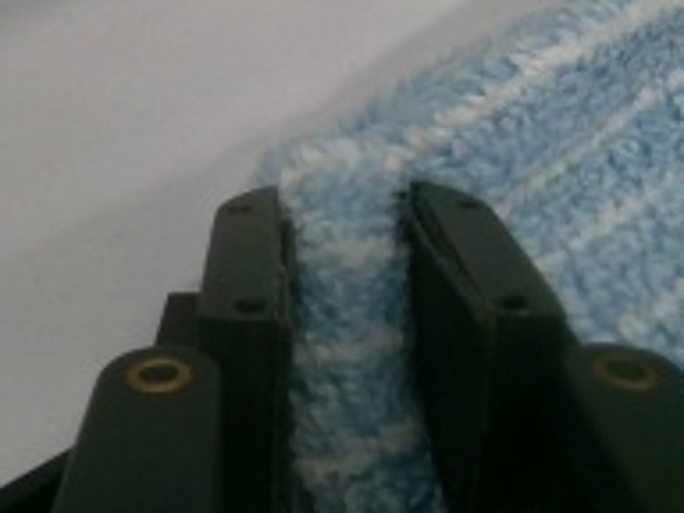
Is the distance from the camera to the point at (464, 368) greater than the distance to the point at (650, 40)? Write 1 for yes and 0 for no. 0
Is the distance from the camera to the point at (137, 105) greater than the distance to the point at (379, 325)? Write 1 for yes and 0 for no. 1
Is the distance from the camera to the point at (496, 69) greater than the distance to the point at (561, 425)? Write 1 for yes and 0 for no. 1
